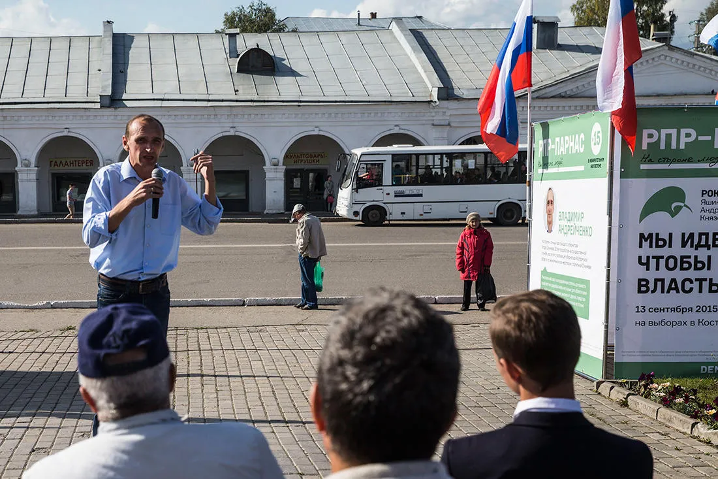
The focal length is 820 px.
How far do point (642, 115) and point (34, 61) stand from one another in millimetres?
34407

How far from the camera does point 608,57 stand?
7.75 m

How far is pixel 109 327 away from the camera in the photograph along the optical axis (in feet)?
7.45

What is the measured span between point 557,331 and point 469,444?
45cm

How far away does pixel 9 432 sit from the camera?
18.8ft

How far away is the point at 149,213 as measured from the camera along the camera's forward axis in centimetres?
471

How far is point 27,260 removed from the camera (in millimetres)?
17562

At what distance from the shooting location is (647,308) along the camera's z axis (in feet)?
23.5

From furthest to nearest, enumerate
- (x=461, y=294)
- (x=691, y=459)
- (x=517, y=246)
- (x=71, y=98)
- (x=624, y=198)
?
(x=71, y=98), (x=517, y=246), (x=461, y=294), (x=624, y=198), (x=691, y=459)

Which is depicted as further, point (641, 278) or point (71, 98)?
point (71, 98)

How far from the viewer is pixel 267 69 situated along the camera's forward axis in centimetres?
3672

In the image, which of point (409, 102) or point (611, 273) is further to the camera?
point (409, 102)

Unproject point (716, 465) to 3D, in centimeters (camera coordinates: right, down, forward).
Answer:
(225, 142, 518)

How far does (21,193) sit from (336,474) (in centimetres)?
3477

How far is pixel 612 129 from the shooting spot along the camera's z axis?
695 cm

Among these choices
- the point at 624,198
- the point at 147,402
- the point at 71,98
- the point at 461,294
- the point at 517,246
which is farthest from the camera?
the point at 71,98

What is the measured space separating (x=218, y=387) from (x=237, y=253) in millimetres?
11576

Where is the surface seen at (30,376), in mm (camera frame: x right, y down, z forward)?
(-3049, 1265, 7613)

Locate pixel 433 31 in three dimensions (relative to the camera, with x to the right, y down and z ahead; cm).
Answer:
(371, -1030, 4072)

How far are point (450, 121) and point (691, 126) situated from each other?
27800 millimetres

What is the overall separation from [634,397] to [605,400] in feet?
1.06

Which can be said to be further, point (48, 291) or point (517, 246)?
point (517, 246)

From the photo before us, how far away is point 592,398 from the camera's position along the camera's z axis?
6906 millimetres
